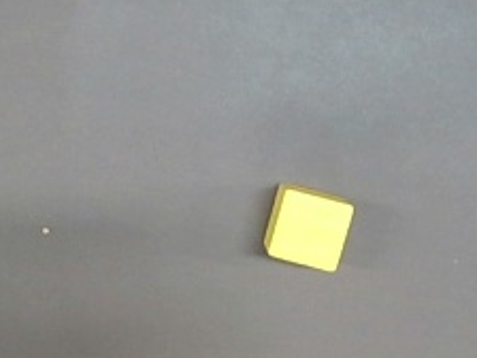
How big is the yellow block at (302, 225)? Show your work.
True size ≈ 5.4 cm
Opposite edges: (272, 218), (346, 237)
Apparent size = √((346 − 272)² + (237 − 218)²) = 76 px
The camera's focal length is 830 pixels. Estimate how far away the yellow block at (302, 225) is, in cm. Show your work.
Distance = focal length × true size ÷ apparent size = 830 × 5.4 ÷ 76 = 59.0 cm
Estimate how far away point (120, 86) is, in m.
0.611
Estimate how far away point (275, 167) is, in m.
0.621
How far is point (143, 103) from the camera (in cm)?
61.3
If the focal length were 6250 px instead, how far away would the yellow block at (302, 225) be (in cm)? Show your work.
Distance = focal length × true size ÷ apparent size = 6250 × 5.4 ÷ 76 = 444.1 cm
